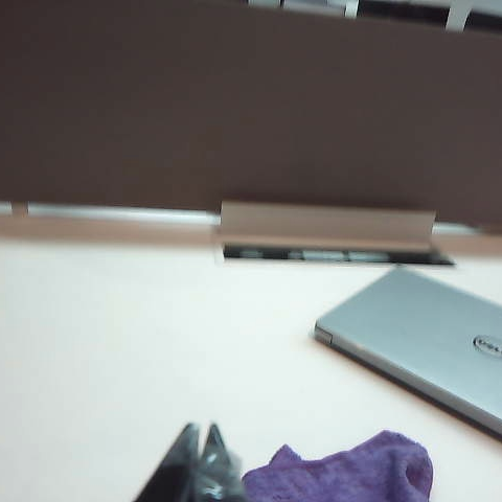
The fuzzy purple rag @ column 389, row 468 is on the left or the right of the end effector?
a: right b: left
=> a
What's the range from the camera to the fuzzy purple rag?
a: 36.1 cm b: 24.1 cm
=> a
by how far is the fuzzy purple rag above or below the gripper axis in the wrist cam image
a: 23.9 cm up b: 23.9 cm down
=> b
